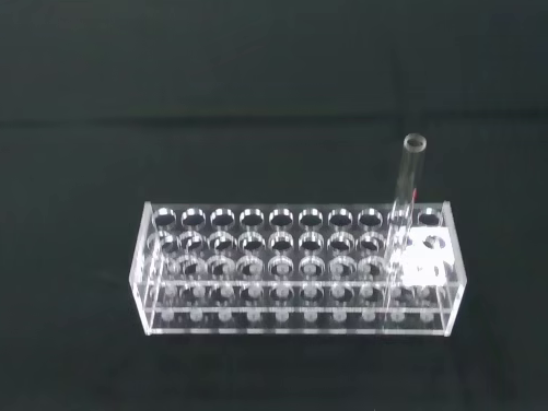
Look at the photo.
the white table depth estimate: no white table visible
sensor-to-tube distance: 0.50 m
